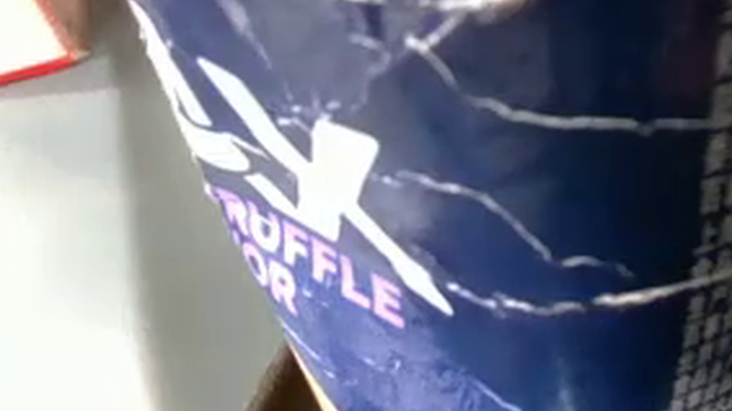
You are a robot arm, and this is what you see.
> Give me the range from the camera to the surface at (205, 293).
9.6 inches
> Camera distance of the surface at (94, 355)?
9.3 inches
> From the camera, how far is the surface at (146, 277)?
9.9 inches
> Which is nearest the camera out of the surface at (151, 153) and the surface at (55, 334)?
The surface at (55, 334)
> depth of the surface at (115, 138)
11.8 inches
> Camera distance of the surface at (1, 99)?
12.9 inches
